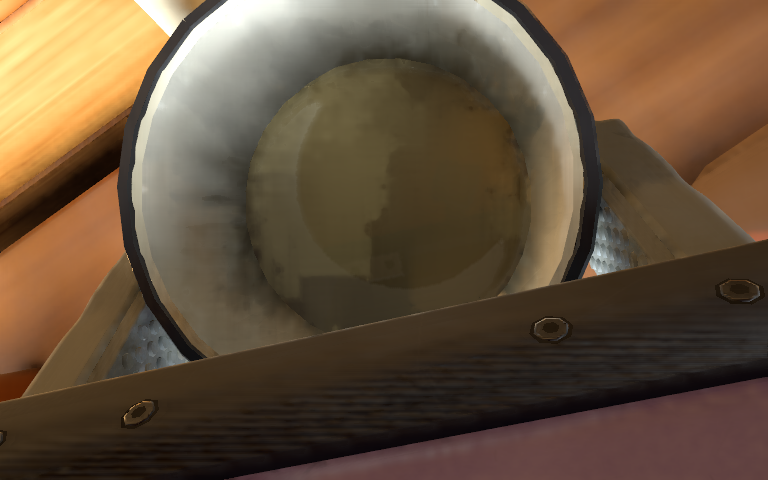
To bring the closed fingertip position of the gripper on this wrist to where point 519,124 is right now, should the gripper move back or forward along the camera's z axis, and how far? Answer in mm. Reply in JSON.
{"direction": "back", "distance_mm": 29}

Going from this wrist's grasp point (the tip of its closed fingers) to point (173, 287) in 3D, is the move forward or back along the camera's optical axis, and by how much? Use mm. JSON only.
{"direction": "back", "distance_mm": 62}

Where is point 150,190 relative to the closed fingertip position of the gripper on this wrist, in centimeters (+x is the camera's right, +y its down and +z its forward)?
(-4.6, 1.3, -6.1)

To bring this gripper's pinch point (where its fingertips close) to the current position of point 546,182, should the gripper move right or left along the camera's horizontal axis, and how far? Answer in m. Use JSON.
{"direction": "right", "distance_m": 0.040}

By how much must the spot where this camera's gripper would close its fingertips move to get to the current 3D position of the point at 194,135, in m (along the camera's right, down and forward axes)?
(-0.042, -0.001, -0.045)

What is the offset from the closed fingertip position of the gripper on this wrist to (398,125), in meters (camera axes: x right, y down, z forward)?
(0.006, -0.010, -0.011)

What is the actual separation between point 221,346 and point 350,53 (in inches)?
3.44

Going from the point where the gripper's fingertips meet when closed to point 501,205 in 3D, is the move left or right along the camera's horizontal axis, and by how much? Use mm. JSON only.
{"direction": "right", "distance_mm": 35}

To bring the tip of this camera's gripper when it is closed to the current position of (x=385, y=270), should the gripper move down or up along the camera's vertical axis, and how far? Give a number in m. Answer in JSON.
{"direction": "down", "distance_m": 0.032}

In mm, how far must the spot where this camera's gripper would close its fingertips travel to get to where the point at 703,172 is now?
102

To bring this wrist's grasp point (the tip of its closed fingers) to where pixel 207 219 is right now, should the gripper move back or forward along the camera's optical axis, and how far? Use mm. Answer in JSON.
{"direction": "back", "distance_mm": 33}

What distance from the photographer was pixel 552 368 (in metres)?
0.063

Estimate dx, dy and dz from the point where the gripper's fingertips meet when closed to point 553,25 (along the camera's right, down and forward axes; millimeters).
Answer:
(82, -78, 99)

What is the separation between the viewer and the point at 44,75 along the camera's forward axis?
26.6 cm

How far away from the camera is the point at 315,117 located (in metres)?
0.175

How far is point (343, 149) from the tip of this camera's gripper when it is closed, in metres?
0.014

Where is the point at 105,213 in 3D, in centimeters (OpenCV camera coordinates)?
(-14.7, -1.4, 31.7)

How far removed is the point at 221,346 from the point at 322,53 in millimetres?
82

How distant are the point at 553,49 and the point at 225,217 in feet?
0.316

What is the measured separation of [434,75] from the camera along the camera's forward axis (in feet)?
0.558
